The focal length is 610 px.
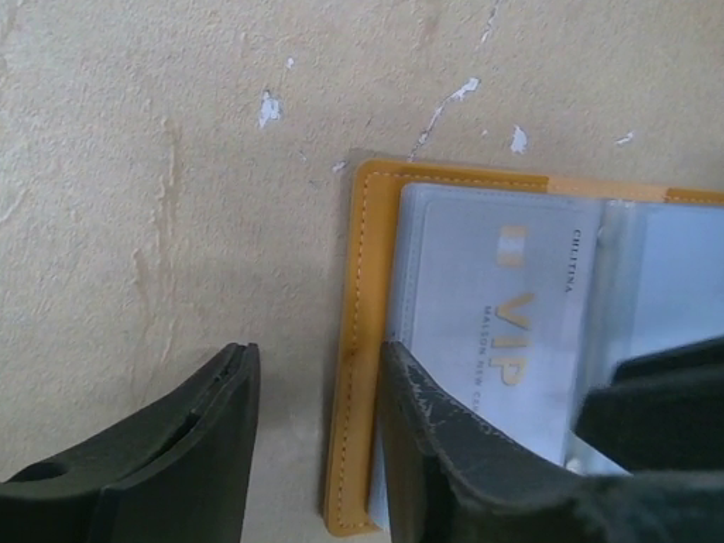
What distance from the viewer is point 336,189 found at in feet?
0.516

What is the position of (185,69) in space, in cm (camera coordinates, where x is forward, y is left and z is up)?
(14.0, 4.2, 4.8)

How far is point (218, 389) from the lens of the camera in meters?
0.107

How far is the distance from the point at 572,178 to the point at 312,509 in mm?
121

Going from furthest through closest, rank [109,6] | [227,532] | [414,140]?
[414,140] → [109,6] → [227,532]

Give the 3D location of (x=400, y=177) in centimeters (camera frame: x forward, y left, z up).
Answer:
(15.9, -1.0, 2.5)

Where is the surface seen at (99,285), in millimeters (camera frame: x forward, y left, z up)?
(143, 63, -3)

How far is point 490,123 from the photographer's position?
0.168 m

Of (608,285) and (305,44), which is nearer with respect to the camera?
(305,44)

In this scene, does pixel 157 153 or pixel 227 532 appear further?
pixel 157 153

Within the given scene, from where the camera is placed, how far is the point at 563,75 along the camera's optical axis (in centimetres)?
17.2

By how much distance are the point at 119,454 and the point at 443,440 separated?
0.043 metres

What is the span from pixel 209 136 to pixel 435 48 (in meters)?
0.064

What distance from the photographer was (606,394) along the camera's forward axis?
138 millimetres

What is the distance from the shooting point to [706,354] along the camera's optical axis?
5.50 inches

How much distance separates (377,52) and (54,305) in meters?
0.101

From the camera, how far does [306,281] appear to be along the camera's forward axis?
0.159m

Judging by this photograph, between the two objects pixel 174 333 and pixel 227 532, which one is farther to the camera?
pixel 174 333

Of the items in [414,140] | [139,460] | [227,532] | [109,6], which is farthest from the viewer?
[414,140]

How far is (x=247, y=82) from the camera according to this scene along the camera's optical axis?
146mm

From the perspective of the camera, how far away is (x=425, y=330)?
6.27 inches

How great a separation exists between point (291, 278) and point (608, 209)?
9.3 cm

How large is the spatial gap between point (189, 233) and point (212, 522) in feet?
0.238
